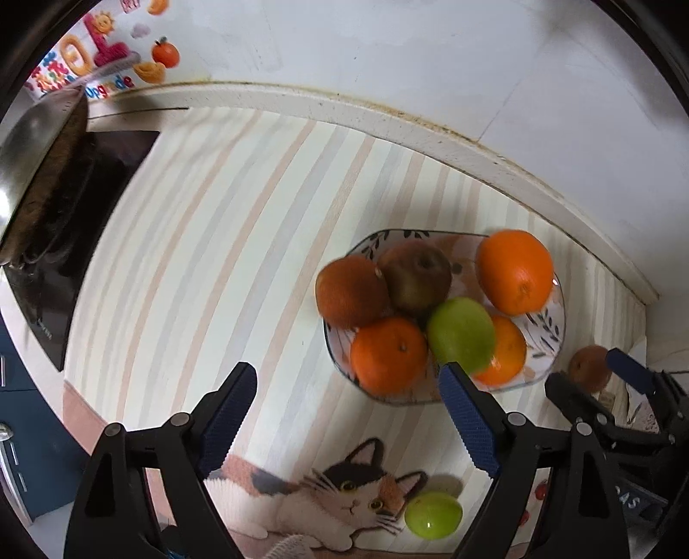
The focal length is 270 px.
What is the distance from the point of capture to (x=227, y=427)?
7.8cm

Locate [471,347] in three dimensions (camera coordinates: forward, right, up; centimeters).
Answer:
(16.7, 8.8, -3.9)

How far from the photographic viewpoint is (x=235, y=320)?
0.239m

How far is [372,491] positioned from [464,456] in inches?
4.14

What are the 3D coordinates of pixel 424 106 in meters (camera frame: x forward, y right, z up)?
(0.231, 0.087, 0.205)

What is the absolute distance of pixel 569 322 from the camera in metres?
0.261

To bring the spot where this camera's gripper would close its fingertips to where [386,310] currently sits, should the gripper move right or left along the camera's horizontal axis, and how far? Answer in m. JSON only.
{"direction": "right", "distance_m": 0.032}

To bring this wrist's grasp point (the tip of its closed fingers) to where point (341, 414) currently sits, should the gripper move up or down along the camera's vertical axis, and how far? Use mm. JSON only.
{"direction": "down", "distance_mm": 81}

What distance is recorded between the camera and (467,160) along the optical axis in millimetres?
270

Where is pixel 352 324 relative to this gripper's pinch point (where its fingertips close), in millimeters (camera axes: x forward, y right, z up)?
(57, 5, 11)

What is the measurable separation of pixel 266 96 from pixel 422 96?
196 millimetres

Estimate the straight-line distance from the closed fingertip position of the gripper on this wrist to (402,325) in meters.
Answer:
0.078

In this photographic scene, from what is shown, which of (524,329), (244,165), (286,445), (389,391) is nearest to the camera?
(389,391)

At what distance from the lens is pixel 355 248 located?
0.747 ft

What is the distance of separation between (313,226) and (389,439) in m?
0.226

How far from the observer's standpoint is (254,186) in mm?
267

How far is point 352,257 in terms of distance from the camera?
186 mm

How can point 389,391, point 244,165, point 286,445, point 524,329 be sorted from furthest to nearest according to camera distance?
point 244,165, point 524,329, point 286,445, point 389,391

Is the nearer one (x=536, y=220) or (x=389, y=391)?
(x=389, y=391)

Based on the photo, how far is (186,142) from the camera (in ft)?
0.908

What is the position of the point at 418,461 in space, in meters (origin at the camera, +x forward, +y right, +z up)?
(0.221, 0.074, -0.174)

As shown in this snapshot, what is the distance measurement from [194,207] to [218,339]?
0.155 m

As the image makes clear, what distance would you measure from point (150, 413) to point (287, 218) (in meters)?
0.268

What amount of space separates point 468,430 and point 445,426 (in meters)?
0.183

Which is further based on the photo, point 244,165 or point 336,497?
point 244,165

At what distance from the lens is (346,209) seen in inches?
10.54
